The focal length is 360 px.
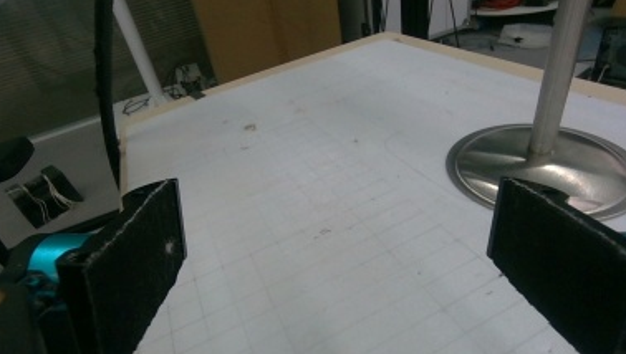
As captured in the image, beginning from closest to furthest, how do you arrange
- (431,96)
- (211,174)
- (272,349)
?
(272,349)
(211,174)
(431,96)

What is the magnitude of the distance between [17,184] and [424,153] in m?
1.953

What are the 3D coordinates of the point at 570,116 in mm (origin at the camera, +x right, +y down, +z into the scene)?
(265, -62, 380)

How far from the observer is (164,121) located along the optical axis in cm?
56.4

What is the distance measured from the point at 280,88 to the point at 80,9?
7.668 feet

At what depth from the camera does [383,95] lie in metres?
0.502

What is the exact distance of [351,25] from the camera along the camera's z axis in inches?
93.61

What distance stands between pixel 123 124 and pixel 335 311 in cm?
51.1

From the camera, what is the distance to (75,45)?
7.487 ft

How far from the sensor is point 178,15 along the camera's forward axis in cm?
232.7

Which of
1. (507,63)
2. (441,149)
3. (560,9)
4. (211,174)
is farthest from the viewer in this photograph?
(507,63)

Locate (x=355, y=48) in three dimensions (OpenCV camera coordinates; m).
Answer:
(0.080, -0.245, 0.695)

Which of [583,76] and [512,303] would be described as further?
[583,76]

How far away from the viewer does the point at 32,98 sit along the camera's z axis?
7.606 ft

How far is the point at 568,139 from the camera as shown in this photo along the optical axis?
1.100ft

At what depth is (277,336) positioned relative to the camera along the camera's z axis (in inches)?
9.00

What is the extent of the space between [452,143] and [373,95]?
16.4cm

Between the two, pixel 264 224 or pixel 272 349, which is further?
pixel 264 224

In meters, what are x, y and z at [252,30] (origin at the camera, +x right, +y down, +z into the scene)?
(-0.331, -0.800, 1.958)

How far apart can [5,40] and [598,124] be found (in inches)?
114.26

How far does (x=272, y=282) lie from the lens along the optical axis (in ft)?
0.870

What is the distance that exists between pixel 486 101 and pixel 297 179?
0.249 metres

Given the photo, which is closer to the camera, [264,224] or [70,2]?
[264,224]
